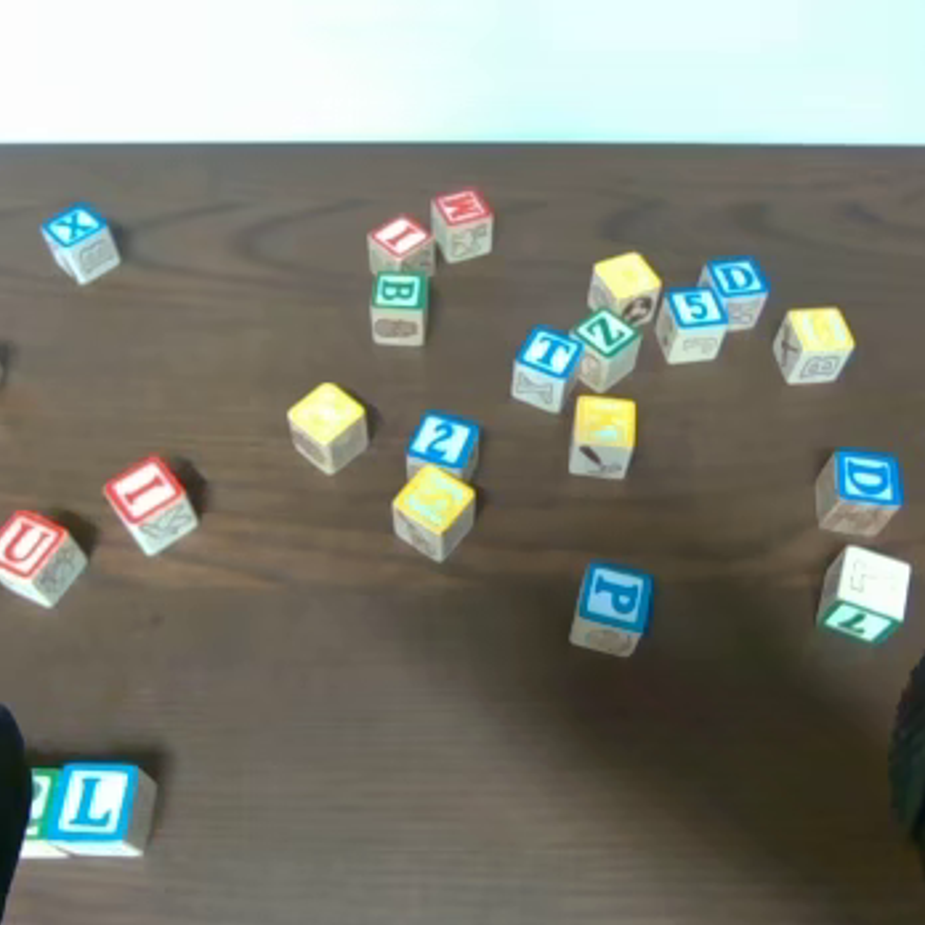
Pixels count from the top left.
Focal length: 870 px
Input: How far does the green-lettered cube seen at <867, 583> sit from the gripper fingertips?
Output: 13.9 in.
